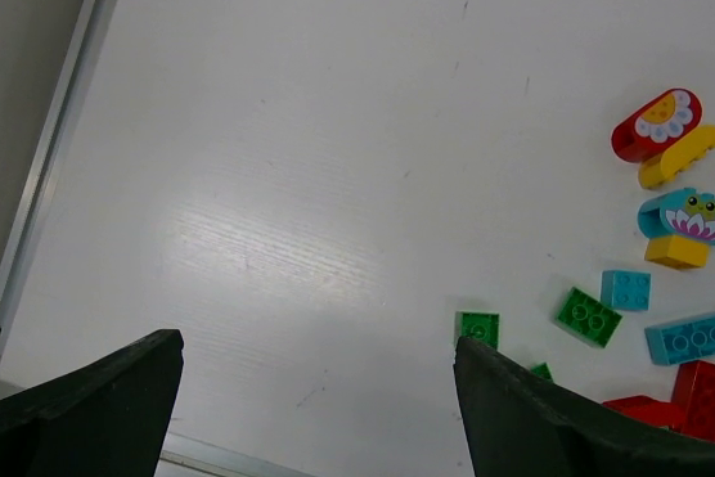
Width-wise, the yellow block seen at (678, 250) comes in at 2.8 cm.
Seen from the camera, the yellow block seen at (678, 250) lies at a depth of 40.7 cm.
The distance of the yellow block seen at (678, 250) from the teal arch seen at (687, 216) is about 2.9 cm.
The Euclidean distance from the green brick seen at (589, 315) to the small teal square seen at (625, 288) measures 3.9 cm.
